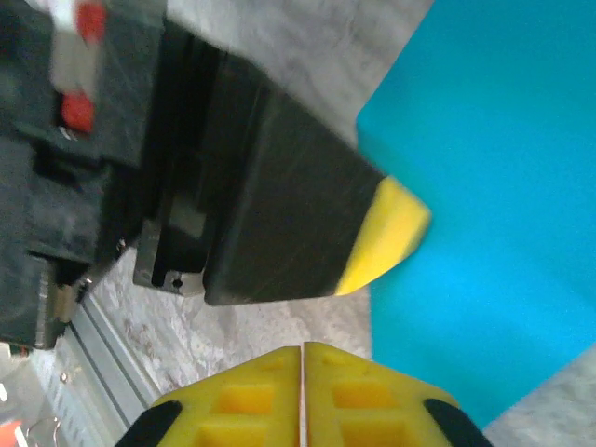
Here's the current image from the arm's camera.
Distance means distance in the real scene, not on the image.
Please estimate how far pixel (238, 167) lies from pixel (50, 309). Reply in plain English. It's about 0.049 metres.
Camera distance of pixel (264, 191)? Reply in plain English. Maybe 0.086 metres.
Pixel (452, 324) vs pixel (50, 309), which is nearer the lens? Reply in plain English. Pixel (50, 309), it seems.
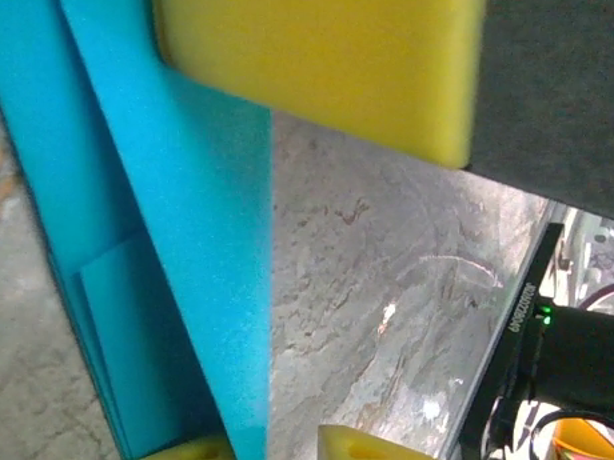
Please estimate how far pixel (162, 164) lies from pixel (126, 132). Reply in plain English. It's about 0.007 metres.
Camera distance of pixel (144, 411)? Reply in plain English. Maybe 0.076 metres.
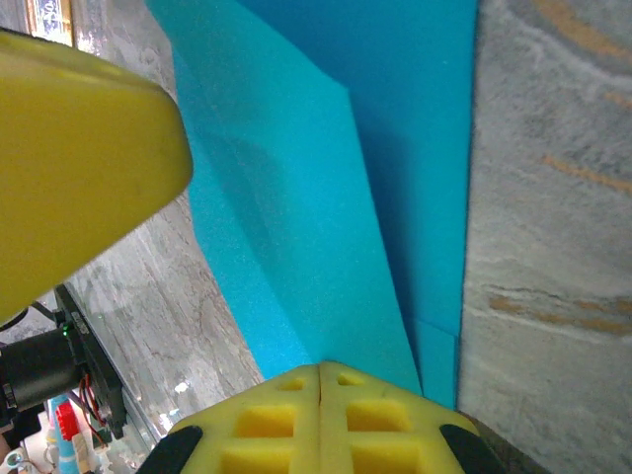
Please estimate how far pixel (85, 45) lies from pixel (464, 395). Reply in plain English. It's about 0.213 metres.
Camera distance of pixel (464, 395)? Reply in plain English. Maybe 0.067 metres.
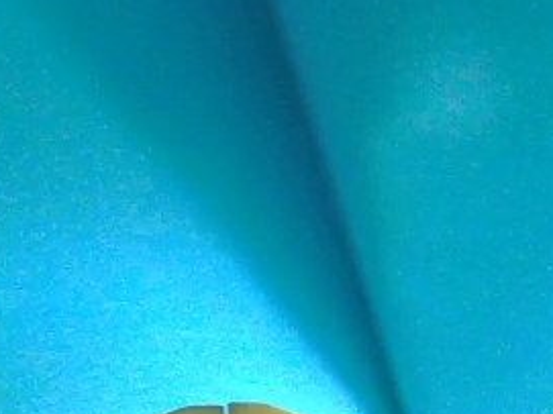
Please estimate how far pixel (223, 15) lies from pixel (225, 58). Reply in plain English. It's about 0.006 metres.
Camera distance of pixel (294, 137)? Reply in plain English. Maybe 0.117 metres.
